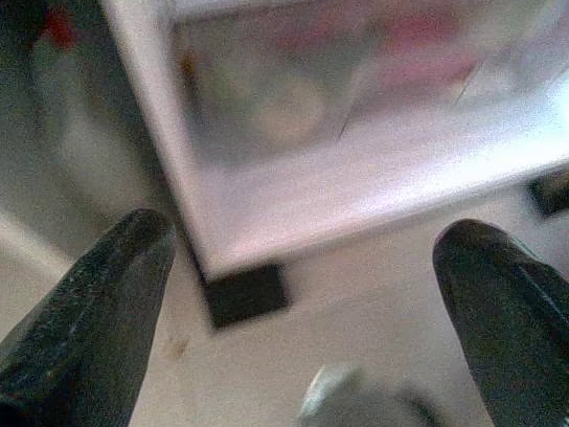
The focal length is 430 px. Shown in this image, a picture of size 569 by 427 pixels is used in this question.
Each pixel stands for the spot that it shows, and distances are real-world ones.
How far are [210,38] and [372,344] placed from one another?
0.427m

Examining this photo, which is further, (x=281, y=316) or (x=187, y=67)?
(x=281, y=316)

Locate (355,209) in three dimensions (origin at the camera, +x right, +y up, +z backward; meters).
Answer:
(0.090, 0.005, -0.545)

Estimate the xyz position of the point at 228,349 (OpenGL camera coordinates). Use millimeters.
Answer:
(-73, -177, -557)

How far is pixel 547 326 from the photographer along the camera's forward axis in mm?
64

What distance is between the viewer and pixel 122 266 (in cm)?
7.4

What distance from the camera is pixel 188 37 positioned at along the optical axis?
34.4 cm

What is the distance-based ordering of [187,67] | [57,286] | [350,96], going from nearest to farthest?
[57,286]
[187,67]
[350,96]

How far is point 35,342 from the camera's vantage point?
0.058 meters

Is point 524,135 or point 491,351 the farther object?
point 524,135

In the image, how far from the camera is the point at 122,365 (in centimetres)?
7.2

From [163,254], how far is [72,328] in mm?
34

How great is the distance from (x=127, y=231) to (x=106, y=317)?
2.4cm

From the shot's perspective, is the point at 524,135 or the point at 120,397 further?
the point at 524,135

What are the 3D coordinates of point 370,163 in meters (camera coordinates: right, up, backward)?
(0.114, 0.066, -0.566)

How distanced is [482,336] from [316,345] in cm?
50.4

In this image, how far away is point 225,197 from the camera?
1.734ft

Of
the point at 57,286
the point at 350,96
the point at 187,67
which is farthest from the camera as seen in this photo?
the point at 350,96

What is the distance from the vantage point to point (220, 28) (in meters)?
0.347

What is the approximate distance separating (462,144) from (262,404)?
1.435ft

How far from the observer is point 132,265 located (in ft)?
0.249

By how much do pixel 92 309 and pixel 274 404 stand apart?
528 mm

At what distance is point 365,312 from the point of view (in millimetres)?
582
